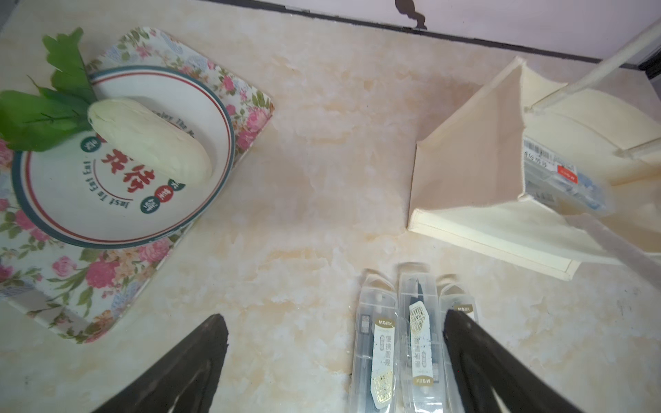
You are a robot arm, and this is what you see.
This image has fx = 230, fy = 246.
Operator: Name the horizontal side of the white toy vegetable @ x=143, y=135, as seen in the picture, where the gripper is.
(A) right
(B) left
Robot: A
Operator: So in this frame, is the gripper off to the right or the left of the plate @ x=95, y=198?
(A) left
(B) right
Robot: B
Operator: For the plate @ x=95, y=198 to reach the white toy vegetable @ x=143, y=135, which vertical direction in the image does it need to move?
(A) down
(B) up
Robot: B
